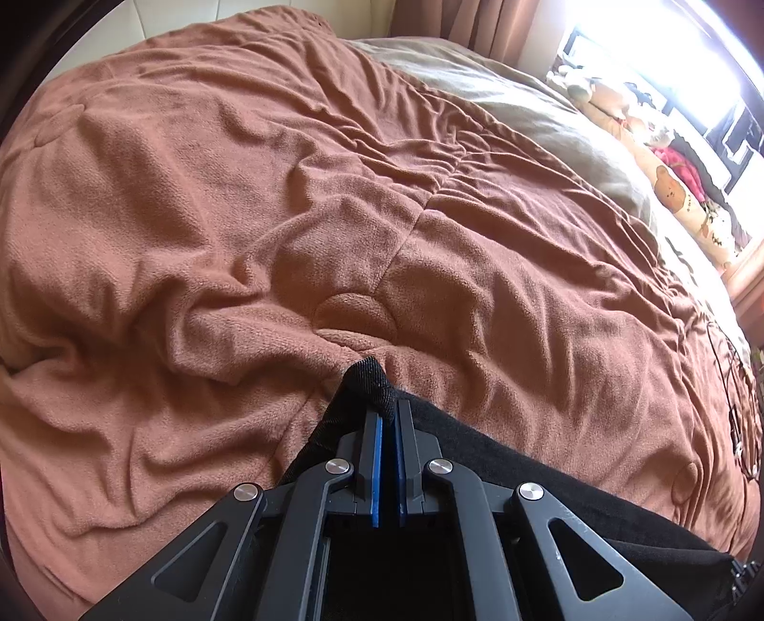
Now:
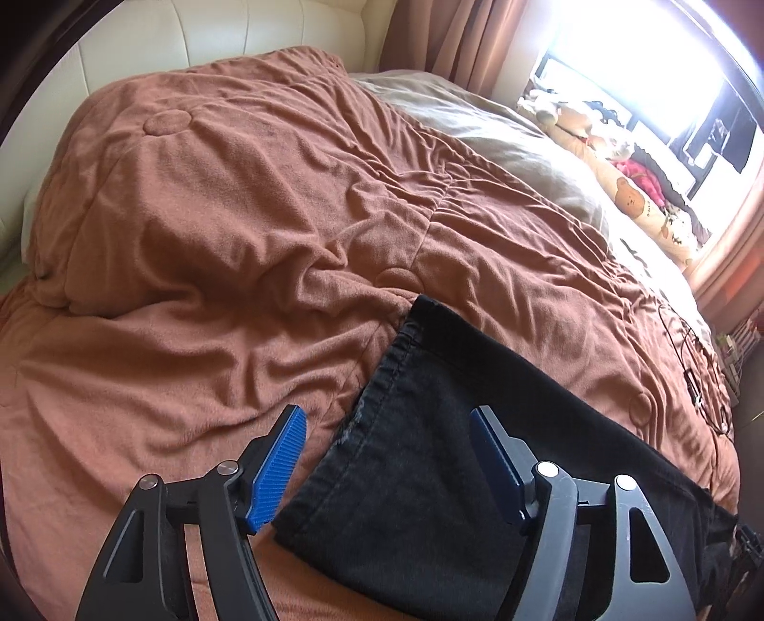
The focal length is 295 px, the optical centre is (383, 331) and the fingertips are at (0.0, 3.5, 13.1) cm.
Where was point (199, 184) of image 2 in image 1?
[67, 200]
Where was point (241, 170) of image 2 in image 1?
[117, 167]
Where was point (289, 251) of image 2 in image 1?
[154, 288]
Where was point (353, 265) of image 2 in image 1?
[280, 290]
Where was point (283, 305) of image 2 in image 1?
[167, 364]
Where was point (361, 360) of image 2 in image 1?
[273, 459]
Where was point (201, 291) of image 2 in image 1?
[76, 345]
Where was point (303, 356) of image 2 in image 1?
[183, 452]
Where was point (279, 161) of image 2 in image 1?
[181, 141]
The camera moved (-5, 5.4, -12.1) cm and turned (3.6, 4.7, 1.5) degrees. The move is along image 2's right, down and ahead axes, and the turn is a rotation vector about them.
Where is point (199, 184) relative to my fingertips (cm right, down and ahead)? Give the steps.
Match in image 1: (67, 200)
Lens distortion: too large to triangulate
Depth by eye: about 19.4 cm
Right of the camera: about -15.9 cm
Down from the camera: about -12.6 cm
Offset = (right, down, depth) - fingertips = (-15.9, -12.6, 19.4) - (0.0, 3.5, 13.1) = (-15.9, -16.1, 6.3) cm
Between the fingers? no
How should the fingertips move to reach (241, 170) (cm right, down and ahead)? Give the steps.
Match in image 1: (117, 167)
Lens distortion: too large to triangulate
Depth by eye: about 21.7 cm
Right of the camera: about -13.0 cm
Down from the camera: about -14.6 cm
Offset = (right, down, depth) - fingertips = (-13.0, -14.6, 21.7) - (0.0, 3.5, 13.1) = (-13.0, -18.1, 8.6) cm
Between the fingers? no
